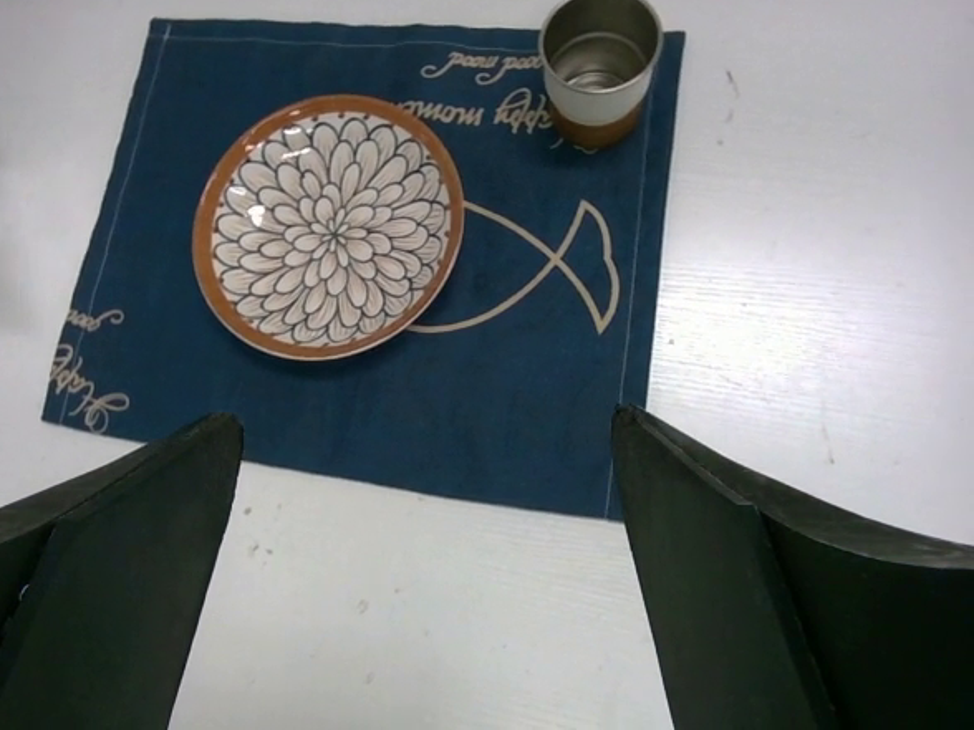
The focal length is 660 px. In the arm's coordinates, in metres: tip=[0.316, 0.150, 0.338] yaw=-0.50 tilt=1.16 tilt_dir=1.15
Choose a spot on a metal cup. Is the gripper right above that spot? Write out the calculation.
Metal cup: pixel (600, 38)
Where the gripper would land: (522, 490)
Offset right in the picture ≈ 0.073 m
Offset up in the picture ≈ 0.305 m
Picture right, in the arm's axes = (cos(yaw), sin(yaw)) = (cos(-0.50), sin(-0.50)) = (0.878, -0.479)
Picture up, in the arm's axes = (-sin(yaw), cos(yaw)) = (0.479, 0.878)
Move = offset right * picture right + offset up * picture up = 0.073 * (0.878, -0.479) + 0.305 * (0.479, 0.878) = (0.210, 0.233) m
New position = tip + move = (0.316, 0.150) + (0.210, 0.233) = (0.526, 0.383) m
Distance to move = sqrt(0.210^2 + 0.233^2) = 0.314 m
Lined up (within 0.02 m)? 0.314 >= 0.02, so no
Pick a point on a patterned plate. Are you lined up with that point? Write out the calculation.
Patterned plate: pixel (328, 225)
Where the gripper would land: (522, 490)
Offset right in the picture ≈ -0.137 m
Offset up in the picture ≈ 0.200 m
Picture right, in the arm's axes = (cos(yaw), sin(yaw)) = (cos(-0.50), sin(-0.50)) = (0.878, -0.479)
Picture up, in the arm's axes = (-sin(yaw), cos(yaw)) = (0.479, 0.878)
Move = offset right * picture right + offset up * picture up = -0.137 * (0.878, -0.479) + 0.200 * (0.479, 0.878) = (-0.024, 0.241) m
New position = tip + move = (0.316, 0.150) + (-0.024, 0.241) = (0.292, 0.391) m
Distance to move = sqrt((-0.024)^2 + 0.241^2) = 0.242 m
Lined up (within 0.02 m)? 0.242 >= 0.02, so no
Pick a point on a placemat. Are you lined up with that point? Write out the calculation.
Placemat: pixel (486, 403)
Where the gripper would land: (522, 490)
Offset right in the picture ≈ -0.022 m
Offset up in the picture ≈ 0.060 m
Picture right, in the arm's axes = (cos(yaw), sin(yaw)) = (cos(-0.50), sin(-0.50)) = (0.878, -0.479)
Picture up, in the arm's axes = (-sin(yaw), cos(yaw)) = (0.479, 0.878)
Move = offset right * picture right + offset up * picture up = -0.022 * (0.878, -0.479) + 0.060 * (0.479, 0.878) = (0.009, 0.063) m
New position = tip + move = (0.316, 0.150) + (0.009, 0.063) = (0.325, 0.213) m
Distance to move = sqrt(0.009^2 + 0.063^2) = 0.064 m
Lined up (within 0.02 m)? 0.064 >= 0.02, so no
